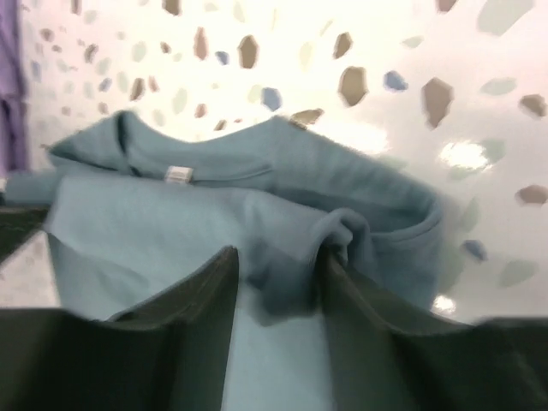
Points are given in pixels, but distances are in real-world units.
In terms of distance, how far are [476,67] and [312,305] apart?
12.4 centimetres

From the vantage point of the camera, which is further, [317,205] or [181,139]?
[181,139]

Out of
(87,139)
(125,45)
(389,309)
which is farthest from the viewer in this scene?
(87,139)

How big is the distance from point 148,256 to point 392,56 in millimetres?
170

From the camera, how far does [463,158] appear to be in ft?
0.477

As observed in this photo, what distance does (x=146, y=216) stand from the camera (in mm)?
194

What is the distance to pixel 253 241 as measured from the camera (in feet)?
0.516

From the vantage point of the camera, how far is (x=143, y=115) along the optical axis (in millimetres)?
260

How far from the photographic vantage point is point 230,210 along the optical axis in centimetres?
16.7

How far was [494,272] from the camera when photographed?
14.6 cm

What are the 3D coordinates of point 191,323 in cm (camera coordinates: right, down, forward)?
(-1.8, 2.2, 6.7)

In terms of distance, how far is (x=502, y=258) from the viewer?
14.3 centimetres

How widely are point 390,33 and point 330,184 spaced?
0.248 ft

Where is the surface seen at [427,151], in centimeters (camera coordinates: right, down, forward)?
(6.7, -2.7, 15.3)

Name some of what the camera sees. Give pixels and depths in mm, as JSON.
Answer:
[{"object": "shirt", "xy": [155, 223], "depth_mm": 192}]

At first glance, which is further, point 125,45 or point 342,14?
point 125,45

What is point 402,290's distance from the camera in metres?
0.157
